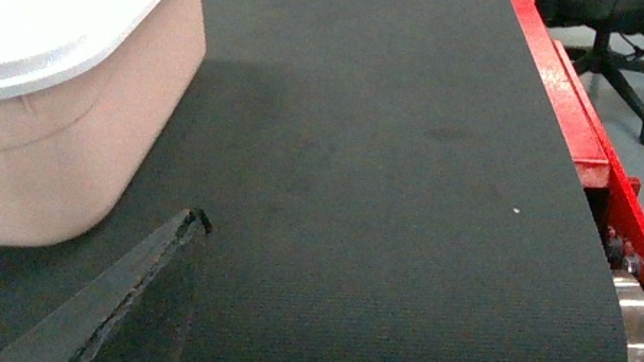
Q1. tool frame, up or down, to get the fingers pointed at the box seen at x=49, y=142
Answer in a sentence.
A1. The gripper should go down.

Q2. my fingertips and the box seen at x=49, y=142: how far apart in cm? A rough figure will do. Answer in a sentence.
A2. The box seen at x=49, y=142 is 30 centimetres away.

